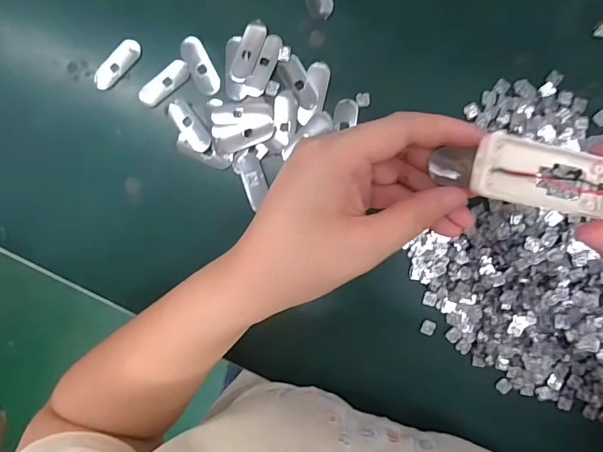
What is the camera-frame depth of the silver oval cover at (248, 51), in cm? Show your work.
Edge pixels: (259, 21), (236, 82)
Real size across the view ≈ 5.4 cm
Apparent size = sqrt((259 - 236)^2 + (82 - 21)^2) = 65 px
Focal length ≈ 420 px
Distance = focal length * real size / apparent size = 420 * 5.4 / 65 = 34.9 cm
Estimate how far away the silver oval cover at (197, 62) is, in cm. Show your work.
Edge pixels: (185, 38), (214, 94)
Real size across the view ≈ 5.3 cm
Apparent size = sqrt((214 - 185)^2 + (94 - 38)^2) = 63 px
Distance = focal length * real size / apparent size = 420 * 5.3 / 63 = 35.3 cm
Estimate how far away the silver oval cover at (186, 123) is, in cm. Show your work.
Edge pixels: (169, 103), (205, 152)
Real size across the view ≈ 5.1 cm
Apparent size = sqrt((205 - 169)^2 + (152 - 103)^2) = 61 px
Distance = focal length * real size / apparent size = 420 * 5.1 / 61 = 35.1 cm
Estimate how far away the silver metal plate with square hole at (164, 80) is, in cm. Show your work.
Edge pixels: (141, 102), (187, 64)
Real size across the view ≈ 5.1 cm
Apparent size = sqrt((187 - 141)^2 + (102 - 64)^2) = 60 px
Distance = focal length * real size / apparent size = 420 * 5.1 / 60 = 35.7 cm
